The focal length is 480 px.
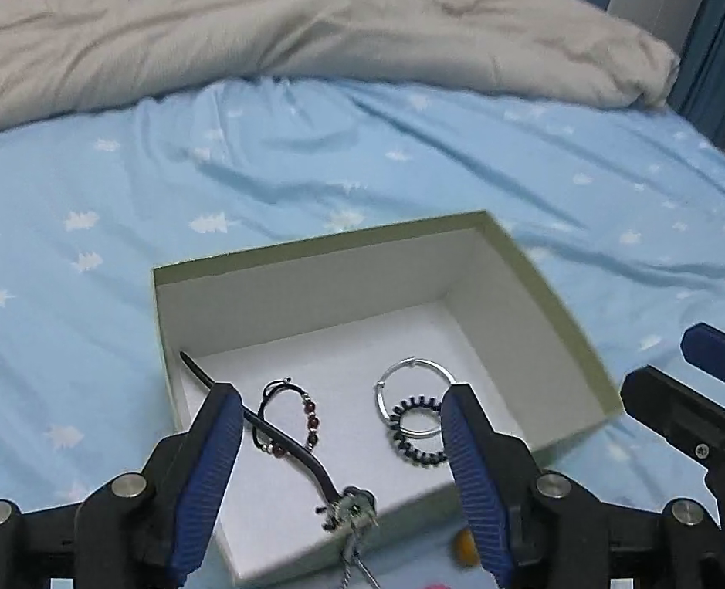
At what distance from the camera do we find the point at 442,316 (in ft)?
1.352

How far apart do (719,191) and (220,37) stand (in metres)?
0.918

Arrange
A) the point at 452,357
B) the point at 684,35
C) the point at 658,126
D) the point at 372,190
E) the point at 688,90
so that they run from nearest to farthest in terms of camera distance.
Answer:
the point at 452,357
the point at 372,190
the point at 658,126
the point at 684,35
the point at 688,90

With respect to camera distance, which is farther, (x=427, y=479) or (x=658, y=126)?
(x=658, y=126)

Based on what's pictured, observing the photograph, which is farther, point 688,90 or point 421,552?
point 688,90

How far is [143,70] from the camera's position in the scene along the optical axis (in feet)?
1.728

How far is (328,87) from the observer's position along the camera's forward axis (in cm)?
63.8

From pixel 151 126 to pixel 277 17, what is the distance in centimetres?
24.5

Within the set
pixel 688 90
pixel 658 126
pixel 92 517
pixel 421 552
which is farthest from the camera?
pixel 688 90

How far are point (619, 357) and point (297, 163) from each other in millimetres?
395

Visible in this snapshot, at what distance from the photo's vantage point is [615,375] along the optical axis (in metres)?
0.393

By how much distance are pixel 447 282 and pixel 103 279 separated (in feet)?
0.976

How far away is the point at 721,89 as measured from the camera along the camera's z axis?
170.7 centimetres

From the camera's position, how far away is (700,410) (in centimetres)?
12.0

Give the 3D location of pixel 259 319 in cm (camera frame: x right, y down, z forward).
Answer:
(-7.3, 1.9, 33.5)

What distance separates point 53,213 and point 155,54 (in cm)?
27.1

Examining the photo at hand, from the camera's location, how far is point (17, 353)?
12.03 inches

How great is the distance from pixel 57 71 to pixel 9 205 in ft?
0.704

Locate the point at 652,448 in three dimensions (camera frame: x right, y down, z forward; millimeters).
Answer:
(259, 140, 352)

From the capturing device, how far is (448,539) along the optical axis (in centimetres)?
28.8

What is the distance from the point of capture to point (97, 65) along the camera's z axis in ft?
1.631

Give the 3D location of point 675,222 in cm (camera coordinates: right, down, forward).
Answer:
(47.4, -10.1, 60.1)

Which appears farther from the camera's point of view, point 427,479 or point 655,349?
point 655,349
